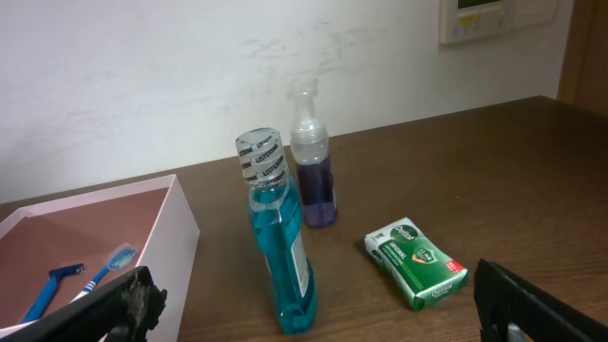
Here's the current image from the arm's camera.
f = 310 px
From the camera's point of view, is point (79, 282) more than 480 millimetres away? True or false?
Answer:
False.
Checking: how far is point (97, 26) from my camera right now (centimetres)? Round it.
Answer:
Roughly 51 centimetres.
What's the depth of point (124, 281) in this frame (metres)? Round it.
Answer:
0.08 metres, roughly.
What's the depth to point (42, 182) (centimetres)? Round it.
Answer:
I'd say 63 centimetres.
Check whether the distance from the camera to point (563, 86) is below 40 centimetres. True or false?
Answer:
False.
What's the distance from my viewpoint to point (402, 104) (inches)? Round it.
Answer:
I'd estimate 24 inches.
